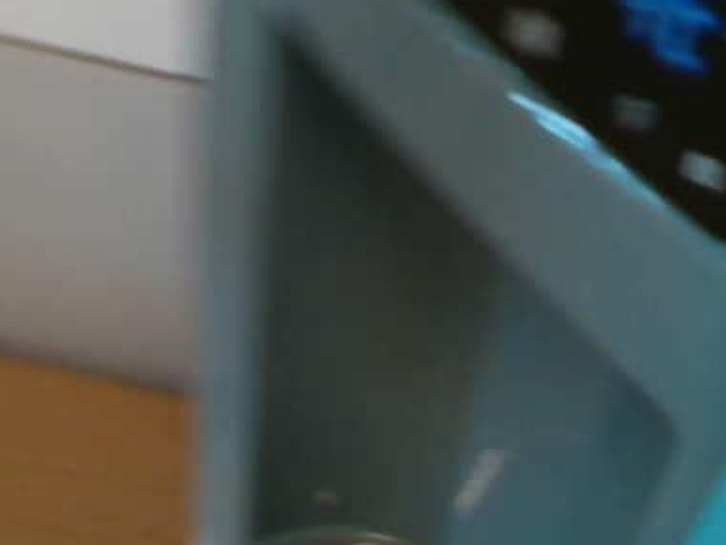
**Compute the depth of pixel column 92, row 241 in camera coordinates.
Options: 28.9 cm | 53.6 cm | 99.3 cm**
53.6 cm

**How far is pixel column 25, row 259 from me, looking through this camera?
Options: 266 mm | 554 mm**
554 mm

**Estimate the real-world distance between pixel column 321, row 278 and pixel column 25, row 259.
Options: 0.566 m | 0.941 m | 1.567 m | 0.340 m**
0.340 m

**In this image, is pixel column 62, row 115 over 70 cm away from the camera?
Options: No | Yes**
No

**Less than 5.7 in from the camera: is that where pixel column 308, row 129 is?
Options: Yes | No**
No

